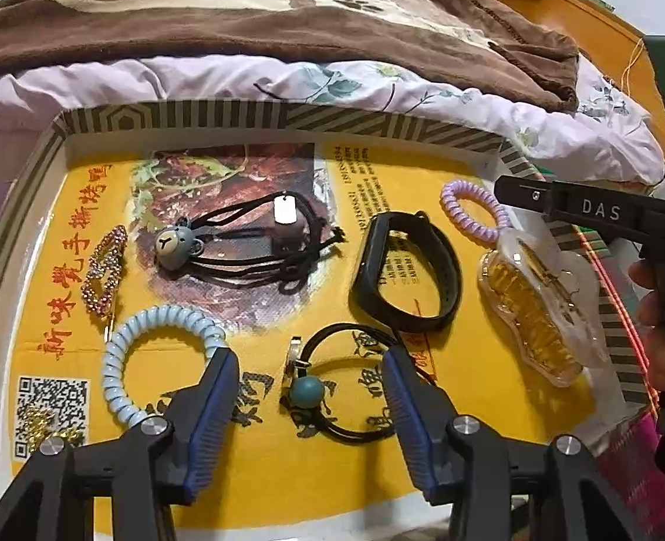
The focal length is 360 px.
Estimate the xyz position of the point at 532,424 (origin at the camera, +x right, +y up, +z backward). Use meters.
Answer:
(0.103, -0.079, -0.152)

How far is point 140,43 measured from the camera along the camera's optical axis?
1.237ft

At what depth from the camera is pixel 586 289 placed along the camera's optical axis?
0.527 feet

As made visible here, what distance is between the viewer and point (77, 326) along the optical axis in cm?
12.9

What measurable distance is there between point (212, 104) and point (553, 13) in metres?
1.890

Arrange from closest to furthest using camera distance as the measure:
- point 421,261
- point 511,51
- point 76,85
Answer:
point 421,261, point 76,85, point 511,51

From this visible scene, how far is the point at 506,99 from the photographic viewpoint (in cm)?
59.0

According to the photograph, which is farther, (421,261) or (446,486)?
(421,261)

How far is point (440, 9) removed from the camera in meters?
1.141

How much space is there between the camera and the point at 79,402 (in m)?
0.112

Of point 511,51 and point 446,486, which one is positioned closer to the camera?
point 446,486

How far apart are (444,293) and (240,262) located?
0.101 meters

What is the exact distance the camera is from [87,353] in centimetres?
12.4

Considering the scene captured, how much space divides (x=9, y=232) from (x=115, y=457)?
5.26 inches

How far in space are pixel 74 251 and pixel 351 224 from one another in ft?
0.492

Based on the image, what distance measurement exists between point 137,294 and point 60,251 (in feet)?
0.184

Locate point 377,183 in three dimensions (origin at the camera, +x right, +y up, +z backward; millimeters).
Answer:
(29, 56, -227)

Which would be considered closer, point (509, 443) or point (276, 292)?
point (509, 443)

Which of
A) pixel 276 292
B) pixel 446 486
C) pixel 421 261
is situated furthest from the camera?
pixel 421 261

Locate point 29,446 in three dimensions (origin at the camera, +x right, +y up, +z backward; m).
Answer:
(-0.120, -0.073, -0.093)

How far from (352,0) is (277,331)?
1018 mm

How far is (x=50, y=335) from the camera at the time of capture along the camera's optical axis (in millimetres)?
123

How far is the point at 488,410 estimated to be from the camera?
0.152 metres
